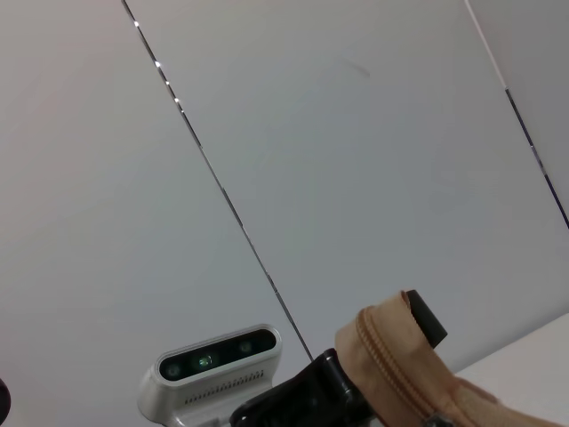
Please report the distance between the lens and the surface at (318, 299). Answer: ~0.763 m
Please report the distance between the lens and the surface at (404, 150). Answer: ~0.754 m
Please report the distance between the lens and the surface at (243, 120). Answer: ~0.734 m
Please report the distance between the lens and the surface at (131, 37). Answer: ~0.716 m
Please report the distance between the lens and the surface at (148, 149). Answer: ~0.728 m
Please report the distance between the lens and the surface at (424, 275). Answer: ~0.772 m
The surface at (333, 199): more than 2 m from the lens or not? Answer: no
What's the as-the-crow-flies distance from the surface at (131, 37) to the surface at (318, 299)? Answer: ~0.436 m
